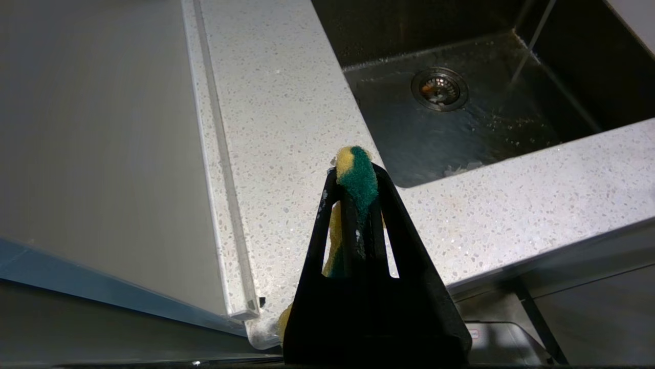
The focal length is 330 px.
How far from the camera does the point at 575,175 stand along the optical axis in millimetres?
353

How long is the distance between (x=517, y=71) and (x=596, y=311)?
0.62 meters

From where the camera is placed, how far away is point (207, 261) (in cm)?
24.1

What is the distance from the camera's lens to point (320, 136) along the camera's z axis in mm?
379

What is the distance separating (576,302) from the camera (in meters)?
0.86

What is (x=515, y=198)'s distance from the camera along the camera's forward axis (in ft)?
1.11

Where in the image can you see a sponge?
(358, 177)

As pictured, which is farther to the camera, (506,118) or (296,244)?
(506,118)

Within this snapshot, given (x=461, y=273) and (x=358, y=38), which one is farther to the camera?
(x=358, y=38)

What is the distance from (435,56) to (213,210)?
2.131 ft

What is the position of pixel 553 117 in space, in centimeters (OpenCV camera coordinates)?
(45.0, -14.0, 65.7)

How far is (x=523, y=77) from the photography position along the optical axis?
0.71 meters

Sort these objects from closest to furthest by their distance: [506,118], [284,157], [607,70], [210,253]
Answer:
1. [210,253]
2. [284,157]
3. [607,70]
4. [506,118]

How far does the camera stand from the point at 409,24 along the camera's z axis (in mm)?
680

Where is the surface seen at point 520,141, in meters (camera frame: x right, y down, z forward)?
(0.374, -0.090, 0.640)

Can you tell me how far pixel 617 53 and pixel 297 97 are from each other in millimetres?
501

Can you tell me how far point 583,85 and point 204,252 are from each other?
727 mm

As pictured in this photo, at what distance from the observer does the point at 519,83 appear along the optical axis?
70.5 centimetres
